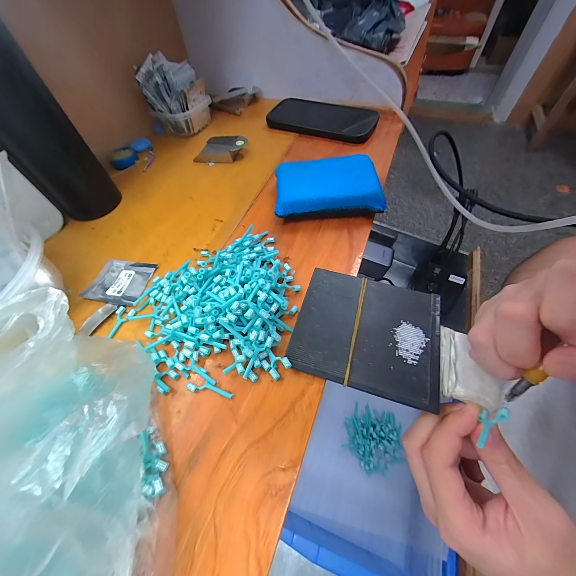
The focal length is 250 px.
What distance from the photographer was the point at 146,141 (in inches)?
15.27

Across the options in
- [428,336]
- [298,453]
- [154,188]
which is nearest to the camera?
[298,453]

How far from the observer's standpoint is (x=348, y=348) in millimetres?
192

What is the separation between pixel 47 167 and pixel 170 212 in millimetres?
117

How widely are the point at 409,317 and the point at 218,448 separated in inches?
6.64

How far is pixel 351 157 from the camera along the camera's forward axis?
0.278 metres

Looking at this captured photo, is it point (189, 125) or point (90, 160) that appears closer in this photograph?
point (90, 160)

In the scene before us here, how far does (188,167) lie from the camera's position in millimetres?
354

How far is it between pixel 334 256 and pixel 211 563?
227 mm

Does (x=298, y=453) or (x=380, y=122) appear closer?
(x=298, y=453)

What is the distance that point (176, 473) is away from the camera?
0.159 m

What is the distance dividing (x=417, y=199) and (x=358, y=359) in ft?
5.441

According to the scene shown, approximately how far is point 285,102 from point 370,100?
13.3 centimetres

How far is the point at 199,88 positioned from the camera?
1.238 ft

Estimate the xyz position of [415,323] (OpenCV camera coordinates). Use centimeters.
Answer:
(10.1, 2.8, 20.0)

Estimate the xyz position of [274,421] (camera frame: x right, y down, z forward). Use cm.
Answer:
(-0.9, 9.0, 17.1)

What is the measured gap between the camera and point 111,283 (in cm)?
24.7

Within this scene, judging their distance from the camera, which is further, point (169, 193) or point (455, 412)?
point (169, 193)

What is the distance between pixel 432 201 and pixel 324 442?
158.8 cm

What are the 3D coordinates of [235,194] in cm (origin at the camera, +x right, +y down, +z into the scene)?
(-6.4, -11.5, 31.1)

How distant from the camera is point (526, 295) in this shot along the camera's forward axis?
139 millimetres

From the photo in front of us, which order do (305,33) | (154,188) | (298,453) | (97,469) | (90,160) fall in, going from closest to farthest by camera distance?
(97,469) → (298,453) → (90,160) → (154,188) → (305,33)

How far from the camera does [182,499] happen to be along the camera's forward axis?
151mm
